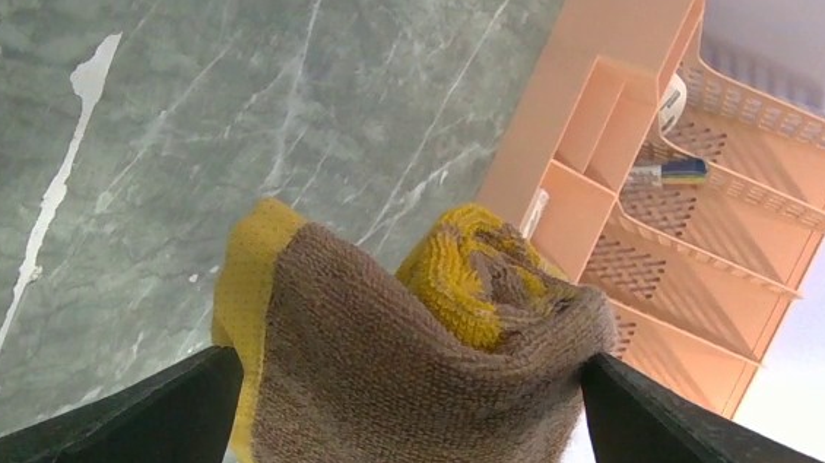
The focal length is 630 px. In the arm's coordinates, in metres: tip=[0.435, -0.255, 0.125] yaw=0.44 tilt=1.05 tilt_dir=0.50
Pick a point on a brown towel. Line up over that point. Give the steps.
Brown towel: pixel (406, 425)
Going straight down, the gripper lands at: (407, 356)
Error right in the picture: about -0.018 m
Error up in the picture: about 0.003 m
Picture right, in the arm's axes = (cos(yaw), sin(yaw)) = (cos(0.44), sin(0.44)) = (0.905, 0.426)
Picture up, in the arm's axes = (-sin(yaw), cos(yaw)) = (-0.426, 0.905)
Move = error right * picture right + error up * picture up = -0.018 * (0.905, 0.426) + 0.003 * (-0.426, 0.905) = (-0.018, -0.005) m
Target = tip + move = (0.435, -0.255) + (-0.018, -0.005) = (0.417, -0.260) m
Distance to move = sqrt((-0.018)^2 + (-0.005)^2) = 0.019 m
Lined up to begin with (within 0.02 m)? 0.019 < 0.02, so yes
